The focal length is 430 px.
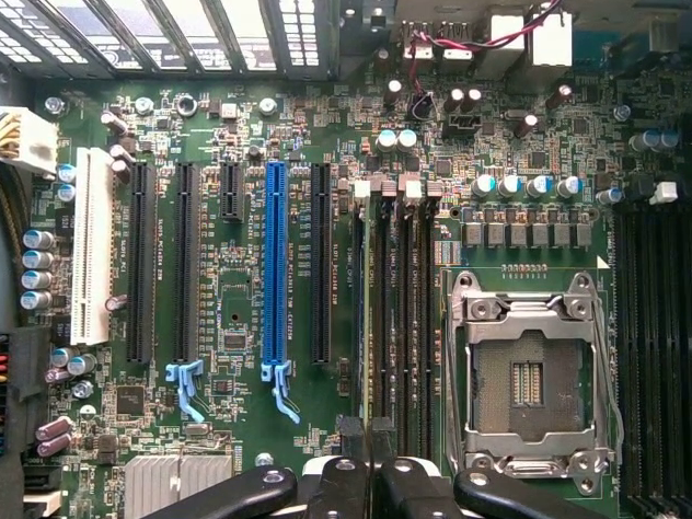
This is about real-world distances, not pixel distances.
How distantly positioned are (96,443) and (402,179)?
0.615 ft

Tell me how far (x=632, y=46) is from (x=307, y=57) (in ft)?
0.500

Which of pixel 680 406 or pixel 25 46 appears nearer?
pixel 25 46

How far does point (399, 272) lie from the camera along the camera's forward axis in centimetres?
20.3

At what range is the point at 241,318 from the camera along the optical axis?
201mm

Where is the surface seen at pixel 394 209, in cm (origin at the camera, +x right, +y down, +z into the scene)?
(2.2, -2.3, 19.8)

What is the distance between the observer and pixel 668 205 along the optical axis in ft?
0.650

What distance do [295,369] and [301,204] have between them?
3.06 inches

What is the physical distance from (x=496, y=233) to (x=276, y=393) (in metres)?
0.124

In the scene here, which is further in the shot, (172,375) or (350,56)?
(350,56)

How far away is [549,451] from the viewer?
19.6 cm

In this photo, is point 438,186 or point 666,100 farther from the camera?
point 666,100

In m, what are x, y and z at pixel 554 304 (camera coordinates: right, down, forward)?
(0.097, 0.021, 0.200)

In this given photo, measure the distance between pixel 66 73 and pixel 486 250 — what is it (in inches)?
8.49

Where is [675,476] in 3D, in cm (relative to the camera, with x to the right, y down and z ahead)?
(15.3, 10.1, 19.8)

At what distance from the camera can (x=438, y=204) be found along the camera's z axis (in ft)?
0.629

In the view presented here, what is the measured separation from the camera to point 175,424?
19.7 centimetres

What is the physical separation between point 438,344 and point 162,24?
177 millimetres

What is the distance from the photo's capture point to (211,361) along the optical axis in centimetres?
20.0

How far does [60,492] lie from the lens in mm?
193

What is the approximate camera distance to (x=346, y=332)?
20.2 cm
